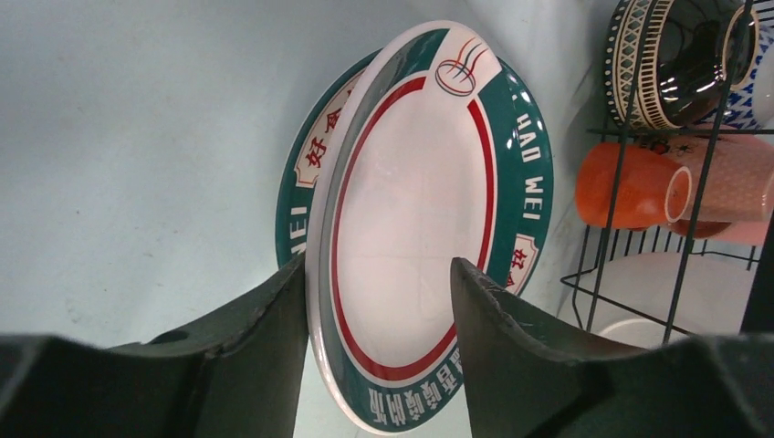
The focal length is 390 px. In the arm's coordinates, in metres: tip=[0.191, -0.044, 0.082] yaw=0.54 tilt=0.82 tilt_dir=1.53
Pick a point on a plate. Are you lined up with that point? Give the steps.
Plate: pixel (434, 187)
Spot straight below the gripper: (353, 248)
Offset right in the image ≈ 0.054 m
Offset up in the image ≈ 0.021 m
Image right, in the arm's axes = (cos(yaw), sin(yaw)) = (cos(0.54), sin(0.54)) = (0.858, 0.514)
Image up, in the arm's axes = (-sin(yaw), cos(yaw)) = (-0.514, 0.858)
Move = offset right × image right + offset up × image up = 0.054 × (0.858, 0.514) + 0.021 × (-0.514, 0.858) = (0.036, 0.046) m
Goal = tip + move = (0.191, -0.044) + (0.036, 0.046) = (0.227, 0.002) m
Distance to move = √(0.036² + 0.046²) = 0.058 m
Lined up (within 0.02 m)? 0.058 ≥ 0.02, so no
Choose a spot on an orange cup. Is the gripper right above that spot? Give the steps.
Orange cup: pixel (653, 189)
Spot straight below the gripper: (353, 248)
Offset right in the image ≈ 0.207 m
Offset up in the image ≈ 0.013 m
Image right, in the arm's axes = (cos(yaw), sin(yaw)) = (cos(0.54), sin(0.54)) = (0.858, 0.514)
Image up, in the arm's axes = (-sin(yaw), cos(yaw)) = (-0.514, 0.858)
Move = offset right × image right + offset up × image up = 0.207 × (0.858, 0.514) + 0.013 × (-0.514, 0.858) = (0.171, 0.118) m
Goal = tip + move = (0.191, -0.044) + (0.171, 0.118) = (0.362, 0.074) m
Distance to move = √(0.171² + 0.118²) = 0.208 m
Lined up (within 0.02 m)? 0.208 ≥ 0.02, so no
